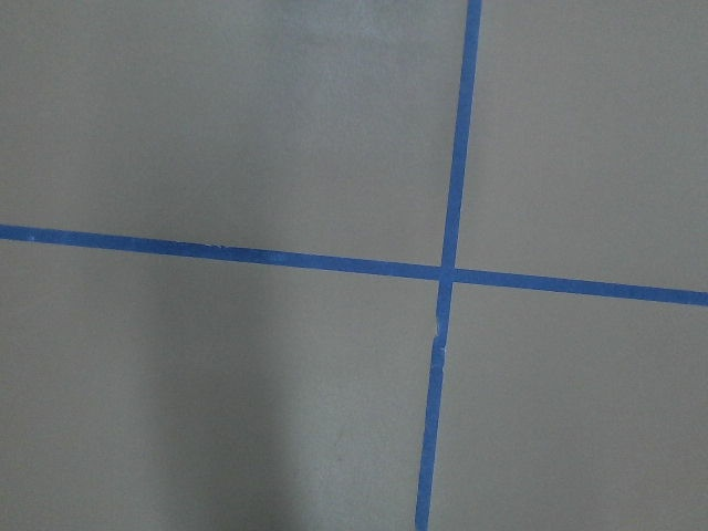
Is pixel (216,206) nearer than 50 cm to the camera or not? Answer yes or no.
yes
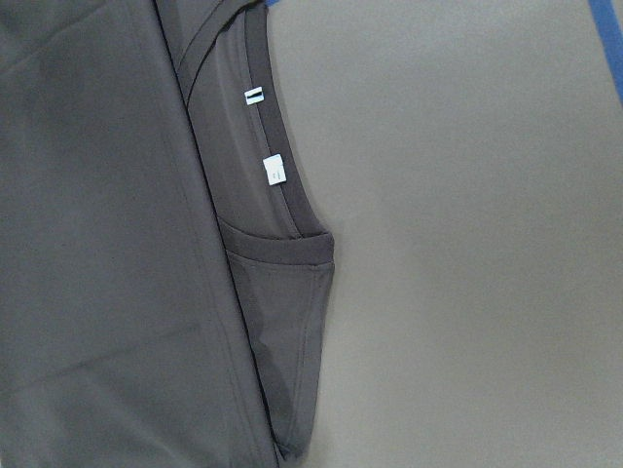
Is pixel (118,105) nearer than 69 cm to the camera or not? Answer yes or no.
yes
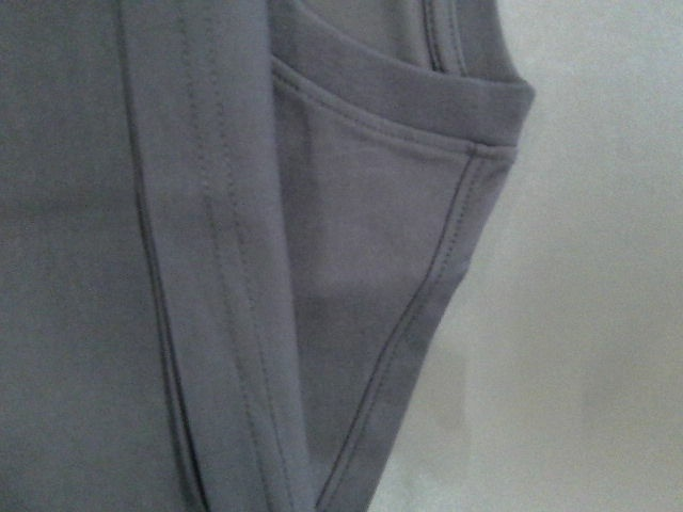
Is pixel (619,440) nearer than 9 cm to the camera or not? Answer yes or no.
no
